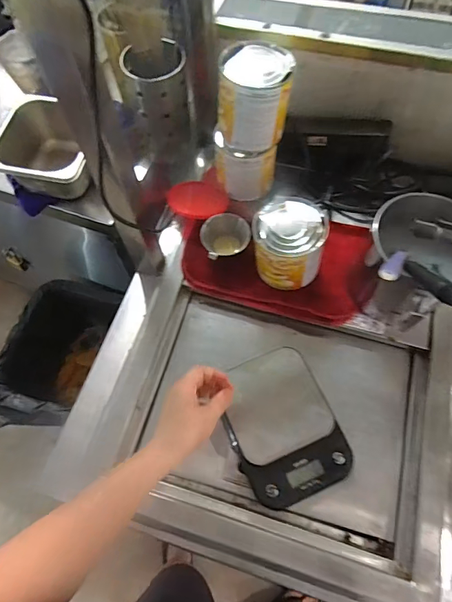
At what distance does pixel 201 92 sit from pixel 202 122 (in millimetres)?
56

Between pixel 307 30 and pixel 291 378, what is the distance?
0.528m

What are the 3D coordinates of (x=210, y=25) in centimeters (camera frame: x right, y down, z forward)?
(-2.3, -41.7, 60.5)

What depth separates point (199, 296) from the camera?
0.673 meters

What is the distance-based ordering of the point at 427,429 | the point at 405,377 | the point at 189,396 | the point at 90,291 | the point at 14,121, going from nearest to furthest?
the point at 189,396, the point at 427,429, the point at 405,377, the point at 14,121, the point at 90,291

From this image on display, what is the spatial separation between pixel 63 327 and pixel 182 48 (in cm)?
76.4

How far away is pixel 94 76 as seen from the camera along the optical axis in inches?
13.77

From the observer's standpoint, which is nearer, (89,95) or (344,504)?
(89,95)

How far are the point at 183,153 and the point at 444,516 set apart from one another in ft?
2.364

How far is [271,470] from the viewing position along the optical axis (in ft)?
1.745

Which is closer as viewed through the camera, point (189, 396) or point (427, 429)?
point (189, 396)

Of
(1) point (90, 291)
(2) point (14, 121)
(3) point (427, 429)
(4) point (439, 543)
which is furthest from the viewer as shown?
(1) point (90, 291)

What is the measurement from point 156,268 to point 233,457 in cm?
31.2

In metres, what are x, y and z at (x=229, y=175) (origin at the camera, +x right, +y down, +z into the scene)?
(0.005, -0.208, 0.663)

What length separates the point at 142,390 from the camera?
0.592m

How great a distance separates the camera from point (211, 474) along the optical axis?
0.582 meters

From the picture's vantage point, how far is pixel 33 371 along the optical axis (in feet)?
3.417

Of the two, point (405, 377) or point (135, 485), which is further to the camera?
point (405, 377)

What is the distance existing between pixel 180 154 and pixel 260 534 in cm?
66.0

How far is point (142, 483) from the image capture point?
39.5 cm

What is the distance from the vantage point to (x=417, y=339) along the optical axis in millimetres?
603

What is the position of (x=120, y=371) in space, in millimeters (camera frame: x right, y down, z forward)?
(-157, 105, 593)

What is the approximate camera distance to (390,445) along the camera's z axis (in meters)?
0.558
